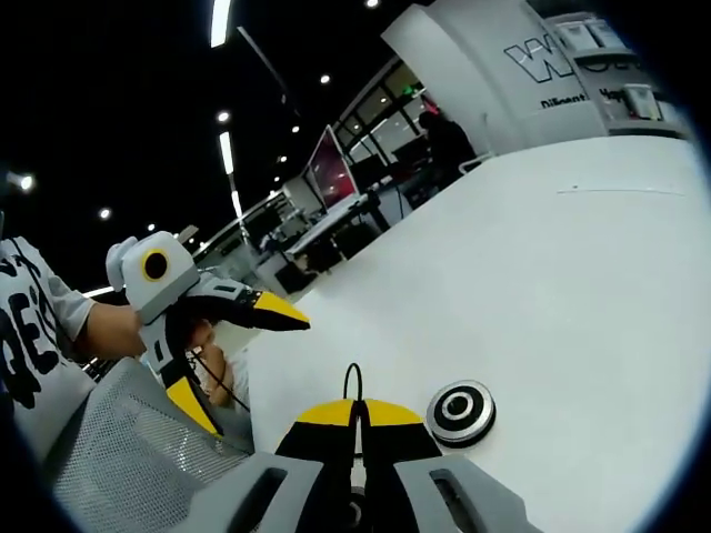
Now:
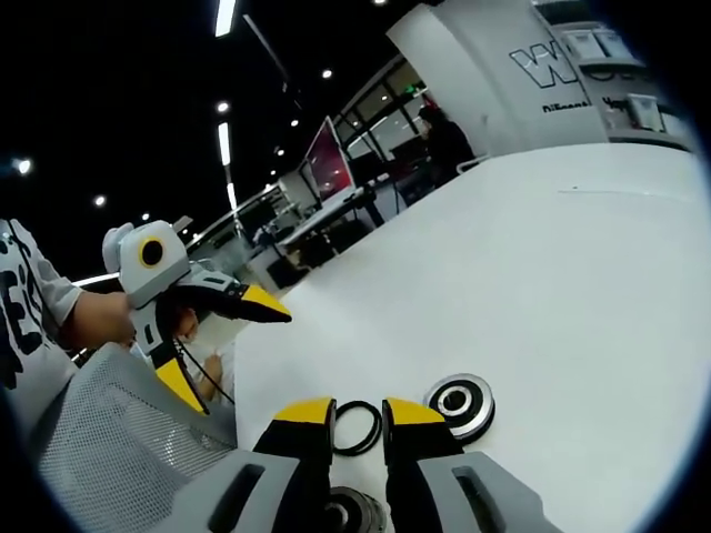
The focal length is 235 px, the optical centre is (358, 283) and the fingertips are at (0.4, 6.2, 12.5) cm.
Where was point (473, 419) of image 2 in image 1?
[473, 423]
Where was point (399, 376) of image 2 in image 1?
[407, 382]
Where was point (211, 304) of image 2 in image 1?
[225, 314]
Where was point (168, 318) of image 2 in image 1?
[179, 331]
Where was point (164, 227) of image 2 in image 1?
[168, 238]
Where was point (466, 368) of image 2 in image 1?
[468, 374]
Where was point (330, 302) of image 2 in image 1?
[339, 309]
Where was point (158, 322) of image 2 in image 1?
[168, 337]
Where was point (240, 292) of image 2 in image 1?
[253, 300]
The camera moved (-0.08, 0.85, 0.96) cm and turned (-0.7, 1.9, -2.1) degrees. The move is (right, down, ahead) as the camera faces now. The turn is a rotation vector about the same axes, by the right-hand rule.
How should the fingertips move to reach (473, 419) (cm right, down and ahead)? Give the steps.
In image 1: (473, 423)
Lens distortion: too large to triangulate
Depth by eye ≈ 9.4 cm
Right of the camera ≈ 5.8 cm
Down from the camera ≈ 6.9 cm
Offset = (right, down, depth) - fingertips = (5.8, 6.9, 9.4) - (0.4, 6.2, 12.5) = (5.4, 0.7, -3.1) cm
Would the fingertips close on that exact spot? no
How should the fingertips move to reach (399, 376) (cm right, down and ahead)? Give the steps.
In image 1: (407, 382)
Lens distortion: small
With the camera's turn undone = (407, 382) rotated by (0.7, -1.9, 2.1) degrees = (395, 380)
Shift in x = 395 - 399 = -4 px, too small to triangulate
Depth by eye ≈ 17.0 cm
Right of the camera ≈ 3.2 cm
Down from the camera ≈ 7.2 cm
Offset = (right, down, depth) - fingertips = (3.2, 7.2, 17.0) - (0.4, 6.2, 12.5) = (2.8, 1.0, 4.5) cm
Would the fingertips close on that exact spot? no
